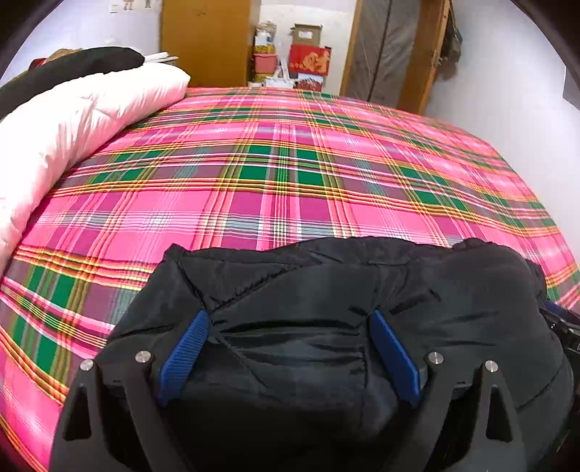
**Work out whether the surface at (277, 388) or the surface at (334, 185) is the more distant one. Format: JSON**
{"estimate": "surface at (334, 185)"}

**How far does the camera sit from the surface at (124, 207), in centimetres? Format: JSON**
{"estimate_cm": 22.6}

**Distance from the surface at (397, 219) to the surface at (124, 207), in centimetres? Format: JSON**
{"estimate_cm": 34.6}

**How far away from the viewer does the surface at (432, 102) sit, in centimetres? Format: JSON**
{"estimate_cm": 165.4}

